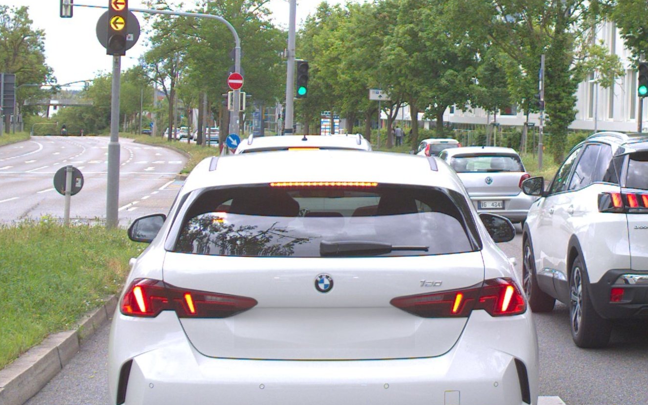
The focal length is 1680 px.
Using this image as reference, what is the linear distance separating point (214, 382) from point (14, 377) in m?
3.62

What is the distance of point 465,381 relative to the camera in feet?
21.4

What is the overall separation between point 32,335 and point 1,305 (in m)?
1.63

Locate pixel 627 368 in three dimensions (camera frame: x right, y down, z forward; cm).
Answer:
(208, 114, 1154)

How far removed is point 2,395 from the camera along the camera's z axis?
919 cm

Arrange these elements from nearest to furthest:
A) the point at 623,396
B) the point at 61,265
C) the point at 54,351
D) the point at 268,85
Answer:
the point at 623,396
the point at 54,351
the point at 61,265
the point at 268,85

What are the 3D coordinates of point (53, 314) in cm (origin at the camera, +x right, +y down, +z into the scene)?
(-199, 81, 1244)

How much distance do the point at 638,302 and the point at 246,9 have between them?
181 ft

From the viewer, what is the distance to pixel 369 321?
21.5 feet

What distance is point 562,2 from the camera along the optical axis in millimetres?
63249

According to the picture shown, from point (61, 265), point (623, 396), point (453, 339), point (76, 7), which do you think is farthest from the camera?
point (76, 7)

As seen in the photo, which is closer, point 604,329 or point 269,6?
point 604,329

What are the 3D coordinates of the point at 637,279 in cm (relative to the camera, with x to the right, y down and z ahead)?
(207, 50, 1107)

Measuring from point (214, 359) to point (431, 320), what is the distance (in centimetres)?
86

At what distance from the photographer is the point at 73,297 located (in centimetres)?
1347

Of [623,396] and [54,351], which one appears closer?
[623,396]

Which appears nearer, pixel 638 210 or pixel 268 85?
pixel 638 210

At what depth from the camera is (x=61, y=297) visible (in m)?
13.3

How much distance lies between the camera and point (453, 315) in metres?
6.55

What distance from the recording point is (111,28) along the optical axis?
2269 cm

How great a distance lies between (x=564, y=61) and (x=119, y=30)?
44030 millimetres

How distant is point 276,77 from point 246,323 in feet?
196

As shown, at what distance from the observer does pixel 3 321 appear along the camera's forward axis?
38.2ft
